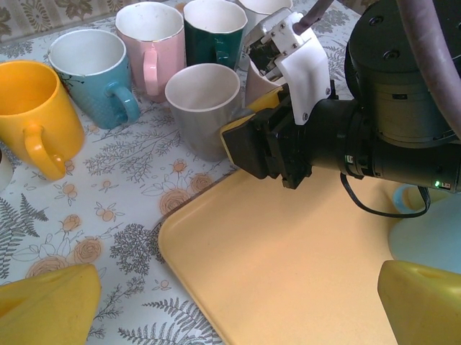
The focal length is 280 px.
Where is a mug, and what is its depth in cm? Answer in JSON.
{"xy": [88, 57], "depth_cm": 33.8}
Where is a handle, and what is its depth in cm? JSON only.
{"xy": [52, 167], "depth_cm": 28.0}
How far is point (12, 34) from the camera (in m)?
0.47
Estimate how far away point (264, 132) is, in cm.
22.8
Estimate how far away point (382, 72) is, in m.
0.12
